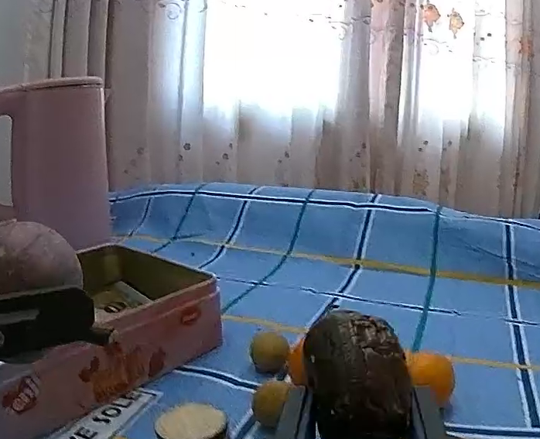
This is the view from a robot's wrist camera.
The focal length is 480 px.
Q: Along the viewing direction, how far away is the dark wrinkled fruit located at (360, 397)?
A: approx. 0.10m
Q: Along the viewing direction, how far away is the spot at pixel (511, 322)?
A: approx. 0.34m
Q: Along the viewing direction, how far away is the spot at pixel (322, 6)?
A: approx. 1.46m
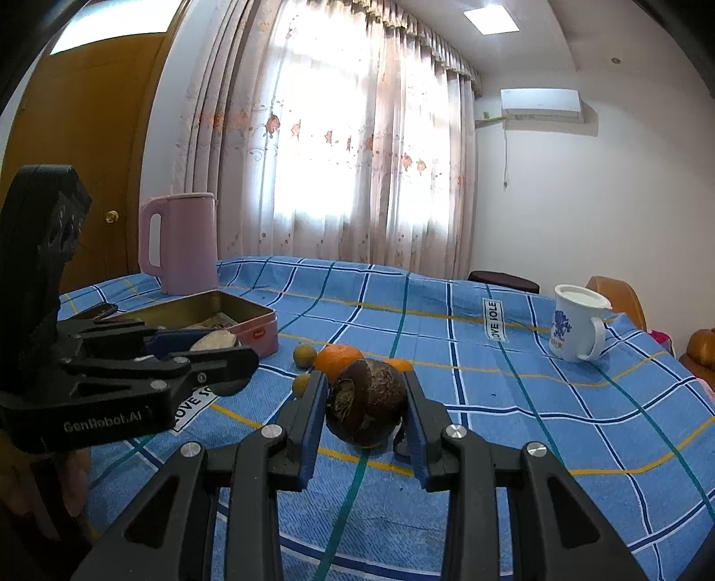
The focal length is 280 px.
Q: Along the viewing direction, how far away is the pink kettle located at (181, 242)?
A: approx. 0.46m
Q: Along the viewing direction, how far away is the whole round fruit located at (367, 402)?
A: approx. 0.10m
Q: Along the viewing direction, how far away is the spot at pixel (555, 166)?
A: approx. 1.72m
